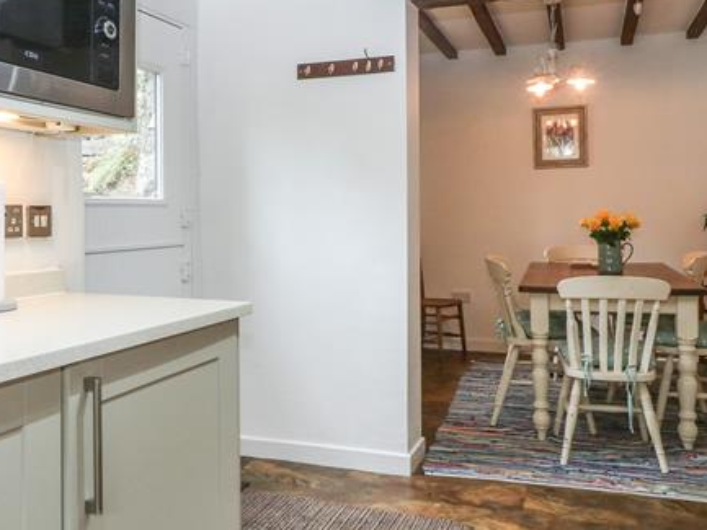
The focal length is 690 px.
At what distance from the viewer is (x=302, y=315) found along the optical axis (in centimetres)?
339

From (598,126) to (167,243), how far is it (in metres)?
3.93

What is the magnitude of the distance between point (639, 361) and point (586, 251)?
5.66 ft

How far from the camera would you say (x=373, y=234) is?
10.6ft

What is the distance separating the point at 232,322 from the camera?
1.86m

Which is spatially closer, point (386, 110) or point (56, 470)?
point (56, 470)

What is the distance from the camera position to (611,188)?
5.72 meters

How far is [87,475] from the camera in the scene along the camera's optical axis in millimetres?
1350

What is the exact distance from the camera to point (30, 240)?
6.54 ft

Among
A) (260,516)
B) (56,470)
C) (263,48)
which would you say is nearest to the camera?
(56,470)

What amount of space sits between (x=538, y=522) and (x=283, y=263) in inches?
61.3

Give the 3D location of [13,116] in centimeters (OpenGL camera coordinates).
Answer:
(-88, 39, -173)

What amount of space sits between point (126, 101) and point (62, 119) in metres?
0.23

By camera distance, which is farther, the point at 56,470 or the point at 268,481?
the point at 268,481

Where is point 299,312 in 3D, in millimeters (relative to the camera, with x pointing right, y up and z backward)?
(-265, -221, -3391)

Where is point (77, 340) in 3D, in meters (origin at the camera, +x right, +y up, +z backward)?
(-0.53, -0.14, -1.33)

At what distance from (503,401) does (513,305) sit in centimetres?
66

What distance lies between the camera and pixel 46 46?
63.0 inches

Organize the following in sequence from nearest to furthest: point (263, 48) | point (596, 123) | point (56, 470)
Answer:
1. point (56, 470)
2. point (263, 48)
3. point (596, 123)

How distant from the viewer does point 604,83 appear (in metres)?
5.66

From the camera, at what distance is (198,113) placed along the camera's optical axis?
11.4 feet

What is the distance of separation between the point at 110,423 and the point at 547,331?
2679mm

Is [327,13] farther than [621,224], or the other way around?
[621,224]
